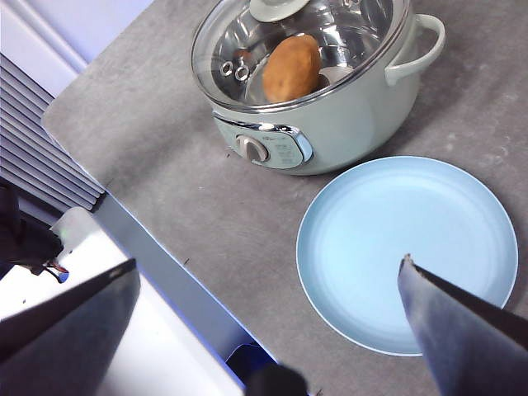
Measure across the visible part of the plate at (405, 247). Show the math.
True size ~ 20.1 cm
Edges: (312, 304), (495, 197)
Size in the image = sqrt((495 - 312)**2 + (304 - 197)**2) = 212 px
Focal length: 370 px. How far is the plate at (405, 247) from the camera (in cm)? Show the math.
Depth = focal length * true size / size in the image = 370 * 20.1 / 212 = 35.1 cm
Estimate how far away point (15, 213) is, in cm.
46.8
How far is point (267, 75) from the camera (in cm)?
43.2
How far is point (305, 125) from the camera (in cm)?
36.0
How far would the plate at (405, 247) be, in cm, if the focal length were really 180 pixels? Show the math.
Depth = focal length * true size / size in the image = 180 * 20.1 / 212 = 17.1 cm
